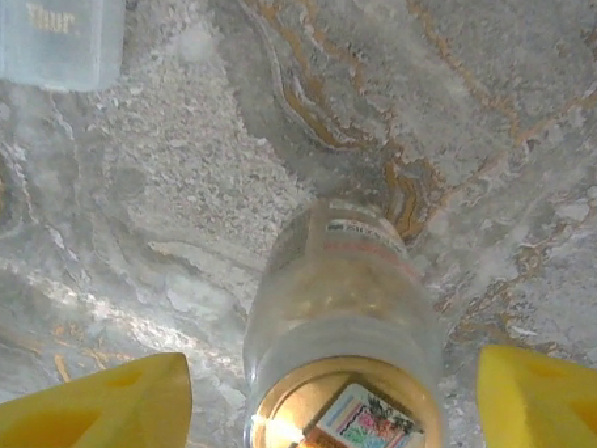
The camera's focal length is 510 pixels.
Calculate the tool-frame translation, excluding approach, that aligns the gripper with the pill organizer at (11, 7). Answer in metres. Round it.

Left by 0.10 metres and up by 0.05 metres

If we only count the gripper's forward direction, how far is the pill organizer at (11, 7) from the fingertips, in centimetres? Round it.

9 centimetres

